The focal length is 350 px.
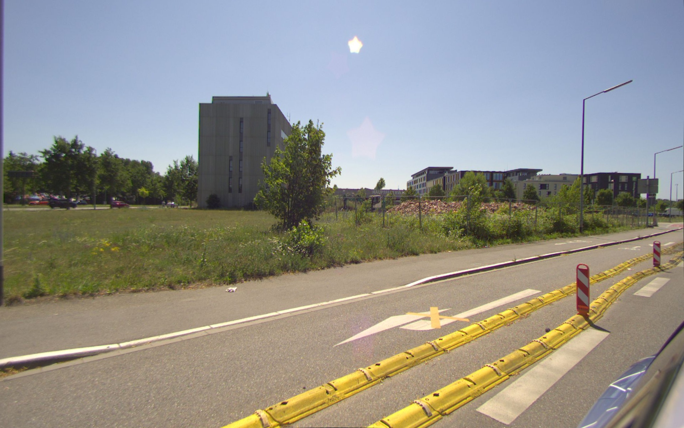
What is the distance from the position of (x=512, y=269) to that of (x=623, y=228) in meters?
26.9

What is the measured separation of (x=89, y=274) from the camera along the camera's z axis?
6.42 m

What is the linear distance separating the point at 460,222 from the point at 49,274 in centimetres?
1362

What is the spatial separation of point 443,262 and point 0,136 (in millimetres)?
9116

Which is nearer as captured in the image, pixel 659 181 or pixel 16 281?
pixel 16 281

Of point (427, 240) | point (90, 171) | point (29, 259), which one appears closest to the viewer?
point (29, 259)

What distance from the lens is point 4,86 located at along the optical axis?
4871 millimetres

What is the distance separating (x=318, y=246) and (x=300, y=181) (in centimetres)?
655

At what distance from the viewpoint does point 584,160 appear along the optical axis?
22058mm

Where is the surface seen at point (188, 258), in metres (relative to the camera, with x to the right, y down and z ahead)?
(-3.44, 1.08, 8.15)

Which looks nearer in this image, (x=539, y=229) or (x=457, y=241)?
(x=457, y=241)

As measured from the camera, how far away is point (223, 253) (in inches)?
330

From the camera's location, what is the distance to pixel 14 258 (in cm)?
795

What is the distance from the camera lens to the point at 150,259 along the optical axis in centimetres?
780

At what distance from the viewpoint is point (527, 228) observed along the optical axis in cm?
1752

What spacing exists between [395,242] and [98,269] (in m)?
7.73

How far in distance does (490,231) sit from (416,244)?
5.79 m

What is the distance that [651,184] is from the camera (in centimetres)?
3620

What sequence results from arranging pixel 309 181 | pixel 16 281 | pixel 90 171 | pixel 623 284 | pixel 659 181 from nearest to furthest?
1. pixel 16 281
2. pixel 623 284
3. pixel 309 181
4. pixel 659 181
5. pixel 90 171

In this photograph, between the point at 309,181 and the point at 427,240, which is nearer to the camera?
the point at 427,240

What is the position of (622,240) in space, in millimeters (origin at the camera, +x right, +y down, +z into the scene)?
(15203, 1574, 18863)

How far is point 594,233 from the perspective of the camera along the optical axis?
911 inches

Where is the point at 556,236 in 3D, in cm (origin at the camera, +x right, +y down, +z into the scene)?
(1166, 135, 1877)
